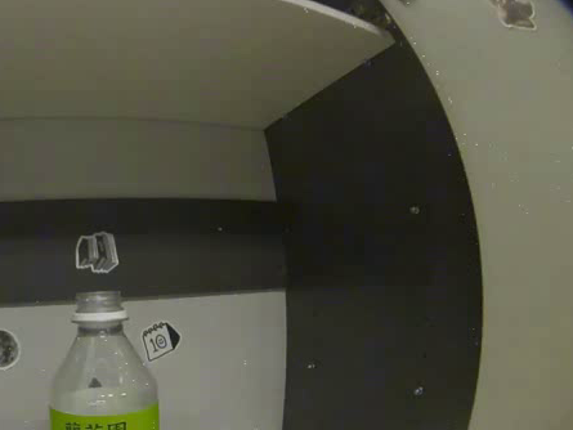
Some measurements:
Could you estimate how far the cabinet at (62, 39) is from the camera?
261 millimeters
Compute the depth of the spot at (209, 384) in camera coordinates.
399 millimeters
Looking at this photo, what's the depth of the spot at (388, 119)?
352 millimeters
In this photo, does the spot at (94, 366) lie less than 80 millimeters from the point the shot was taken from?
no
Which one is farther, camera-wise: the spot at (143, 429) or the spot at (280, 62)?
the spot at (280, 62)
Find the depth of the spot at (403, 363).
323 millimeters
